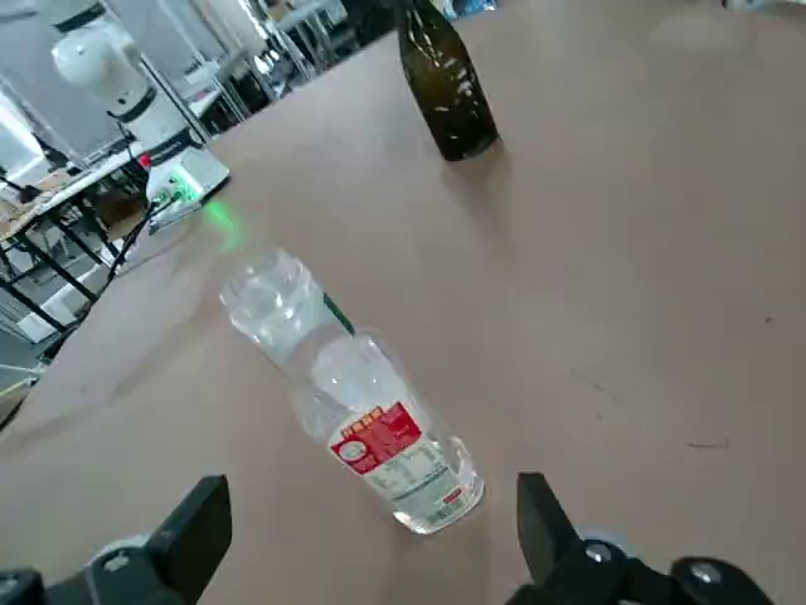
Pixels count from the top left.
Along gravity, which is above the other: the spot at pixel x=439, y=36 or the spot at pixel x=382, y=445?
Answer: The spot at pixel x=439, y=36.
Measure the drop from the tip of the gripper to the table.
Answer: 15.6cm.
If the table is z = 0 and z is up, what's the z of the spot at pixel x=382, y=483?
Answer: 6.2cm.
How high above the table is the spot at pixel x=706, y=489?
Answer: 0.0cm.
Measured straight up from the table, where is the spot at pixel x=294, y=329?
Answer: 16.9cm.
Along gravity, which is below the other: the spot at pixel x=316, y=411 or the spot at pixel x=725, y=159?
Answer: The spot at pixel x=725, y=159.
